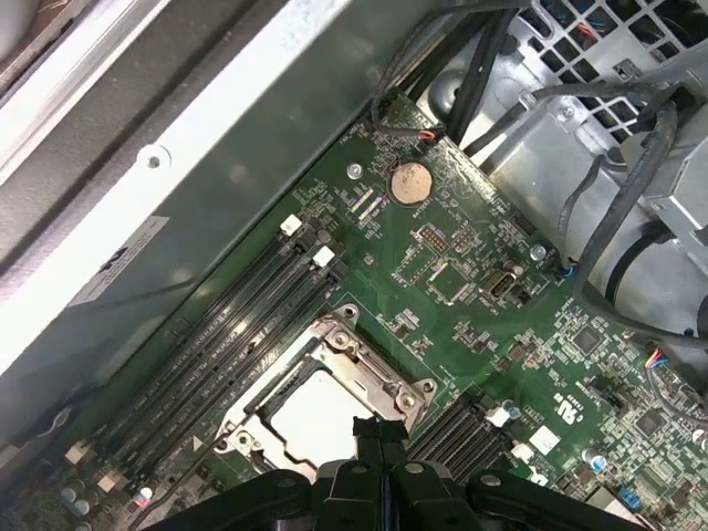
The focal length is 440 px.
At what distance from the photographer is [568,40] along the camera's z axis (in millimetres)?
198

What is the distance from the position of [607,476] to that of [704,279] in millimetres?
123

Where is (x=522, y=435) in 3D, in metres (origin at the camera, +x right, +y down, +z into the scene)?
(0.090, 0.088, 0.232)

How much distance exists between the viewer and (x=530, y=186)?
23.5 centimetres

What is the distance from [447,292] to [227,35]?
17.8 cm

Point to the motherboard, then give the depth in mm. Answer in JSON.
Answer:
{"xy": [465, 277], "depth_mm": 224}

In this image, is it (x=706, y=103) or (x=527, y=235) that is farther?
(x=527, y=235)

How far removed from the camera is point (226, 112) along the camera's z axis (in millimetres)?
68

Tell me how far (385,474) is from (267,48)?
10.1 cm

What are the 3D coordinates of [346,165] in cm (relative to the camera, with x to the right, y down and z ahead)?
(-0.4, -5.2, 21.7)

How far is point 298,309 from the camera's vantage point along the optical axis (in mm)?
218

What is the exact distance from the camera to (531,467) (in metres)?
0.234

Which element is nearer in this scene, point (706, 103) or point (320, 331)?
point (706, 103)

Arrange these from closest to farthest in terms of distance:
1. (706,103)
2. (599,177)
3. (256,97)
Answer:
1. (256,97)
2. (706,103)
3. (599,177)

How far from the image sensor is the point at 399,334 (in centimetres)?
22.4

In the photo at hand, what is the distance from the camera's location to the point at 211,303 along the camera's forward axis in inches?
8.58

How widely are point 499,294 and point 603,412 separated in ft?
0.303

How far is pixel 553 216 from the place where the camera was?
0.776ft
